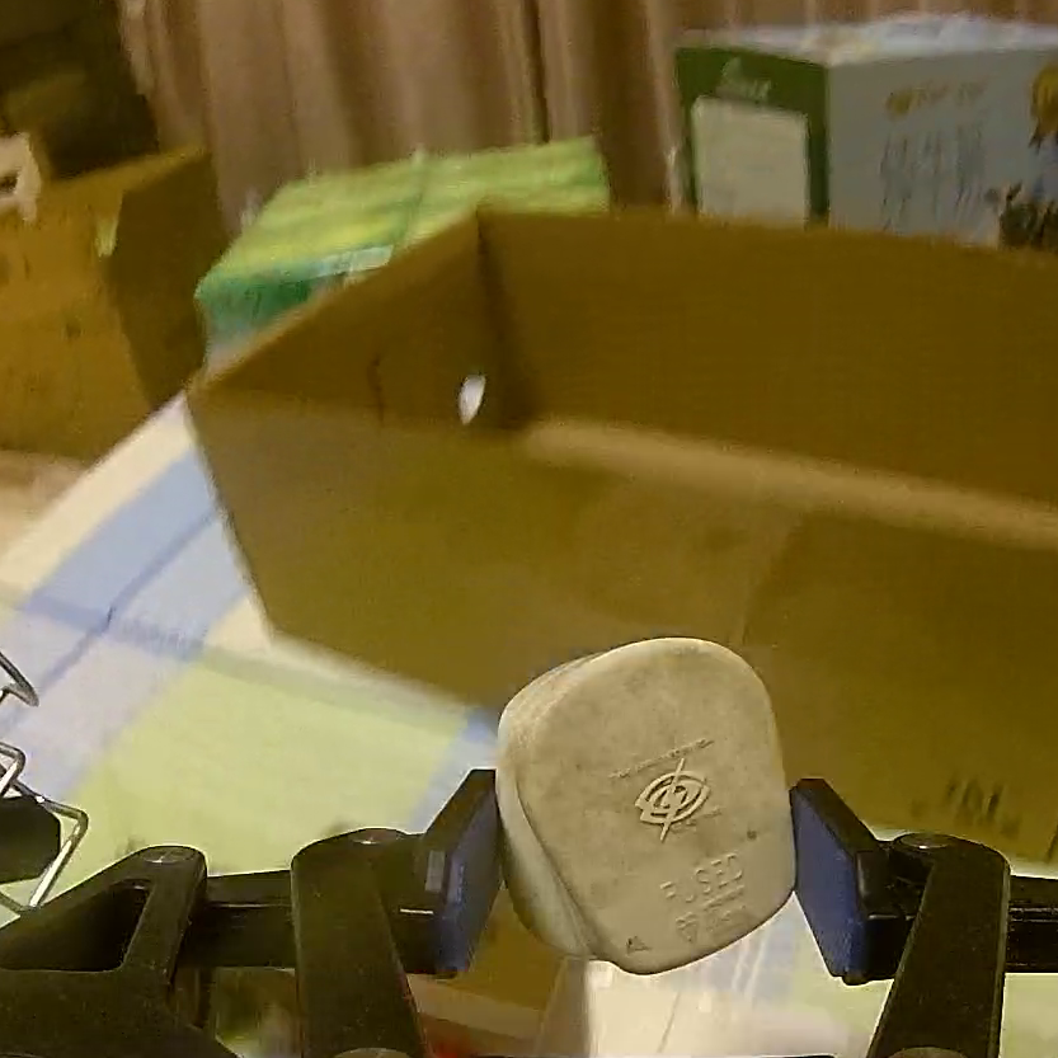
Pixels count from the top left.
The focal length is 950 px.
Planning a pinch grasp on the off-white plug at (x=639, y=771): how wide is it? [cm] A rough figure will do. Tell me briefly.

My estimate is 4 cm.

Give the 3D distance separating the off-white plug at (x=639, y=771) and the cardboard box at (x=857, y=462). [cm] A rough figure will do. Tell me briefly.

Around 37 cm, point to point.

